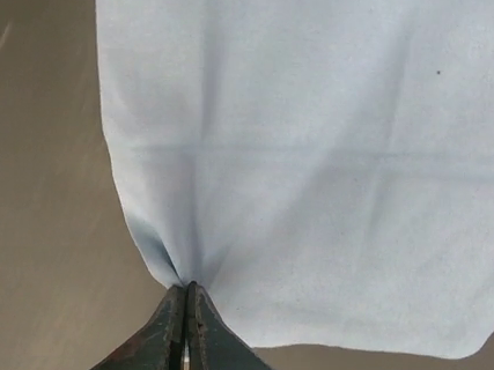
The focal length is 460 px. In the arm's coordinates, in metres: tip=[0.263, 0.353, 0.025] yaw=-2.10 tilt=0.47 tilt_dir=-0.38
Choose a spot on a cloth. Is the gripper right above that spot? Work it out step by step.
Cloth: pixel (336, 126)
Going straight down, the gripper lands at: (190, 276)
Error right in the picture ≈ 0.043 m
Error up in the picture ≈ 0.054 m
Picture right, in the arm's axes = (cos(yaw), sin(yaw)) = (cos(-2.10), sin(-2.10)) = (-0.505, -0.863)
Picture up, in the arm's axes = (-sin(yaw), cos(yaw)) = (0.863, -0.505)
Move = error right × picture right + error up × picture up = 0.043 × (-0.505, -0.863) + 0.054 × (0.863, -0.505) = (0.025, -0.064) m
Target = tip + move = (0.263, 0.353) + (0.025, -0.064) = (0.288, 0.289) m
Distance to move = √(0.025² + (-0.064)²) = 0.069 m
Lined up (within 0.02 m)? 0.069 ≥ 0.02, so no
